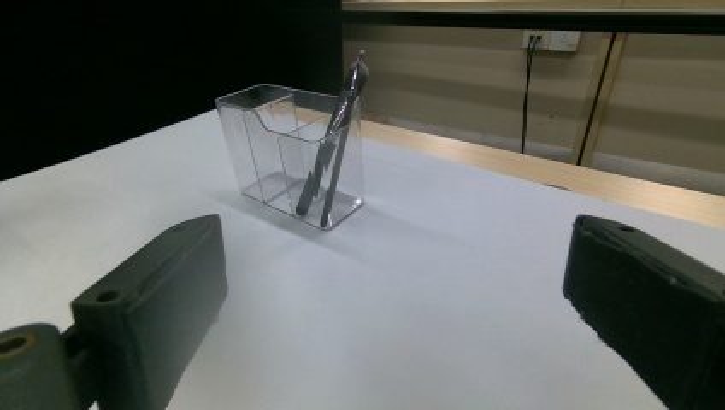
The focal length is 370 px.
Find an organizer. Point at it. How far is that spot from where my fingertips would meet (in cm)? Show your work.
Where the fingertips would meet: at (391, 226), depth ≈ 11.2 cm
Organizer: at (276, 117), depth ≈ 34.5 cm
Forward = object depth - fingertip depth = 34.5 - 11.2 = 23.3 cm
Right of the fingertips ≈ -8.9 cm
Down from the fingertips ≈ -8.8 cm
Straight-line distance = sqrt(forward^2 + right^2 + down^2) = sqrt(23.3^2 + (-8.9)^2 + (-8.8)^2) = 26.4 cm
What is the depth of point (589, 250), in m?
0.079
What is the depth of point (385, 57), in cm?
160.8
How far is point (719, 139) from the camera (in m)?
1.130
